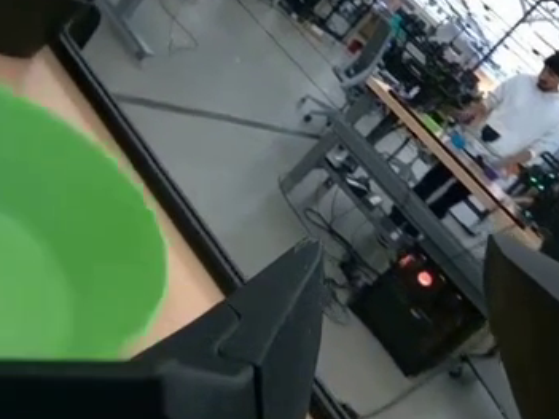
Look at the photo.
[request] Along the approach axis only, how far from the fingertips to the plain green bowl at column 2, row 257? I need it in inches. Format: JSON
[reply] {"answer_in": 2.8}
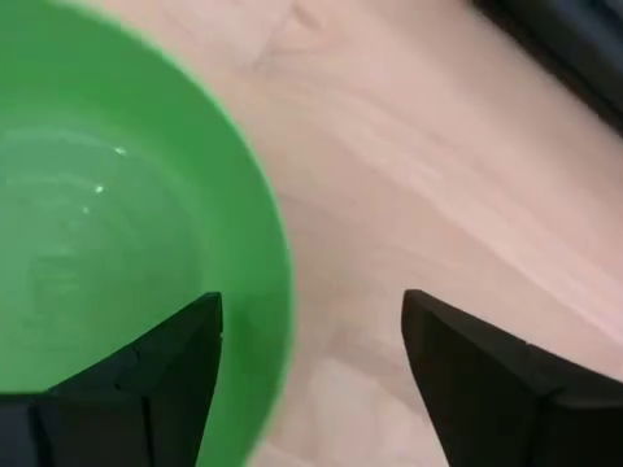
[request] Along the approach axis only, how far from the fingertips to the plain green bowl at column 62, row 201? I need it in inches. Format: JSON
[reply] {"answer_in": 0.8}
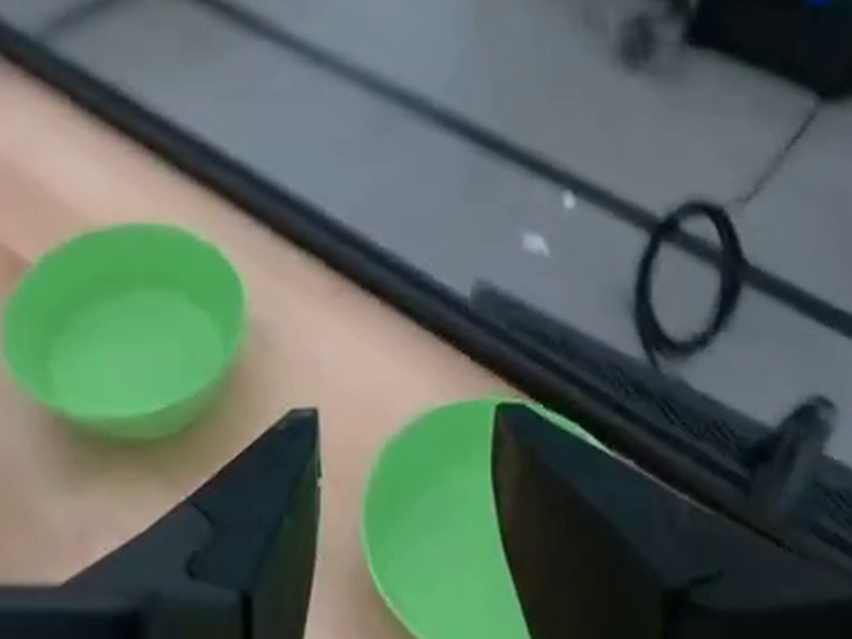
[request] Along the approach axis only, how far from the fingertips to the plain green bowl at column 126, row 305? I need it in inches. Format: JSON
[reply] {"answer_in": 11.5}
